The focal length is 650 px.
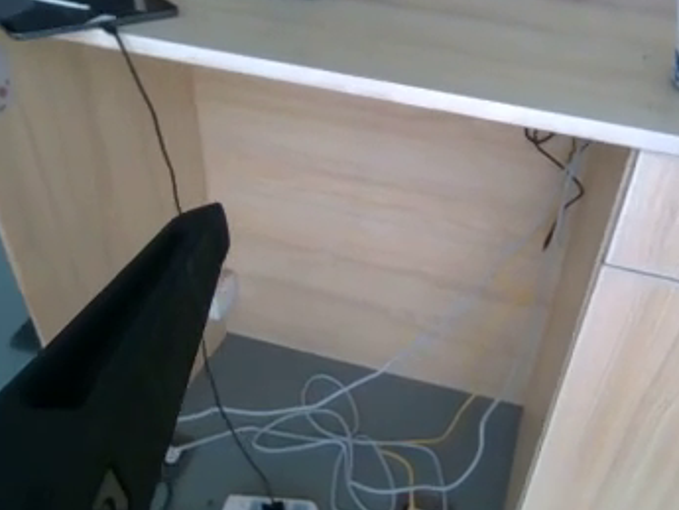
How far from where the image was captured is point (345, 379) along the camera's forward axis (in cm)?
149.1

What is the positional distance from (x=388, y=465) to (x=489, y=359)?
0.30 meters

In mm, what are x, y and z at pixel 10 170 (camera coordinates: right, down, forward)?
(-415, -109, 901)

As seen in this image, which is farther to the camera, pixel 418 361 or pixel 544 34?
pixel 418 361

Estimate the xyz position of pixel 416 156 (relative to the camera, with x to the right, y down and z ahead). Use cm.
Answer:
(13.8, -17.1, 111.7)

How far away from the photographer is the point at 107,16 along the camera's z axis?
2.153ft

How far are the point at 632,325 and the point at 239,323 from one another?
109.7cm

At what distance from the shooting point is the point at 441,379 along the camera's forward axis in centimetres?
145.5

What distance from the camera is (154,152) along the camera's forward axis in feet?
3.82

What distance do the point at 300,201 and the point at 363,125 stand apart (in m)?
0.23

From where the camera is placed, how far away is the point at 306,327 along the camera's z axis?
4.971 feet

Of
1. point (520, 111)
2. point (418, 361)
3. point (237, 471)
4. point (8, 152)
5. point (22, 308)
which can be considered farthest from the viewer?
point (22, 308)

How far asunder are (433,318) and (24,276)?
745 mm

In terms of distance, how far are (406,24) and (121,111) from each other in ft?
1.77

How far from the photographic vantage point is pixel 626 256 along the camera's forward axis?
588 mm

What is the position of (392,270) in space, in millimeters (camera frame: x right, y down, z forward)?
(114, 31, 1310)

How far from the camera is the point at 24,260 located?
970 millimetres

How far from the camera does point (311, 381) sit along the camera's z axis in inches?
58.76

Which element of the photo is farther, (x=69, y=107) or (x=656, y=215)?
(x=69, y=107)

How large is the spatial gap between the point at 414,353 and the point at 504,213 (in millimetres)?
448

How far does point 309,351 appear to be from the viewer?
5.082 ft

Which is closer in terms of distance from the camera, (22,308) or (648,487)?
(648,487)

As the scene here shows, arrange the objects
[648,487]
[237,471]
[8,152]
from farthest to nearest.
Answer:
[237,471], [8,152], [648,487]
